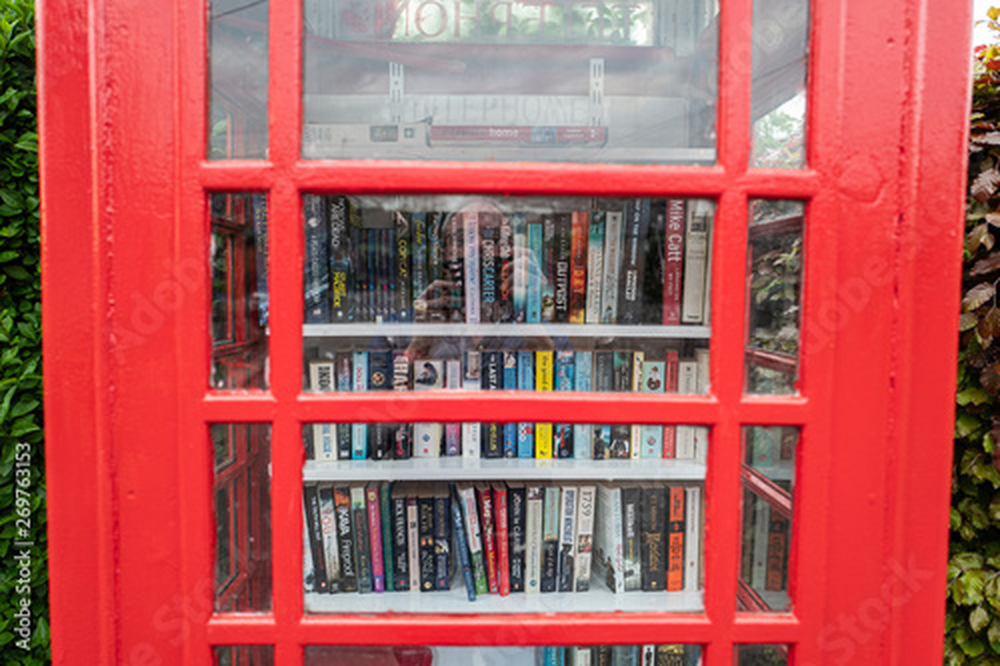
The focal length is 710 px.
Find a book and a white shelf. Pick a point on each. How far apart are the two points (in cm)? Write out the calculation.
Book: at (317, 263), depth ~ 122.9 cm
White shelf: at (511, 331), depth ~ 133.2 cm
Gap across the image ~ 35.6 cm
Depth gap = 133.2 - 122.9 = 10.3 cm
Distance = sqrt(gap across the image**2 + depth gap**2) = sqrt(35.6**2 + 10.3**2) = 37.1 cm
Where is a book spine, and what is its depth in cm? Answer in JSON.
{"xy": [673, 261], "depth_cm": 129.9}
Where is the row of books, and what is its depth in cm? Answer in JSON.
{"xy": [509, 265], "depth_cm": 135.8}
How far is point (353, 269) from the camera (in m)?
1.301
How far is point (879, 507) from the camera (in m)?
1.071
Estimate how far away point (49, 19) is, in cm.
102.6
